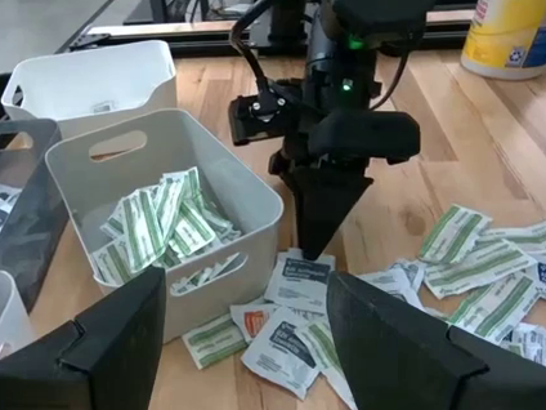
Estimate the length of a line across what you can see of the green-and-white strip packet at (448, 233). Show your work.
True size ≈ 3.5 cm
Edges: (435, 224), (470, 248)
Size in the image = √((470 - 435)² + (248 - 224)²) = 42 px
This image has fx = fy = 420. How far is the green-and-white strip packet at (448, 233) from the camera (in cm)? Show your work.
Distance from the camera = focal length × true size / size in the image = 420 × 3.5 / 42 = 35.0 cm
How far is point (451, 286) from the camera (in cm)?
31.9
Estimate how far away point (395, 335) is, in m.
0.075
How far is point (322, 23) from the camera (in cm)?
29.0
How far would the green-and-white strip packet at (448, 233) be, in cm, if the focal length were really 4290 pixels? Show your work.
Distance from the camera = focal length × true size / size in the image = 4290 × 3.5 / 42 = 357.5 cm
